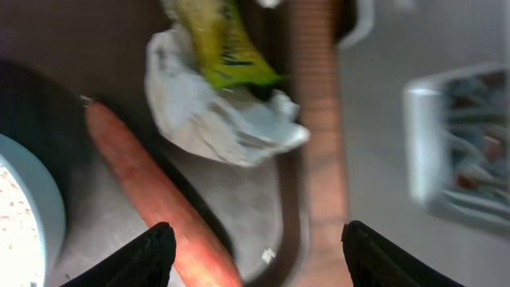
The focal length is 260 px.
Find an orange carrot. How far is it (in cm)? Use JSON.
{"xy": [204, 264], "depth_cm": 13.1}
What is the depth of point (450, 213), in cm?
11.6
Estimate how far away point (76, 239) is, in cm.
13.9
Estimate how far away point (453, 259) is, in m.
0.113
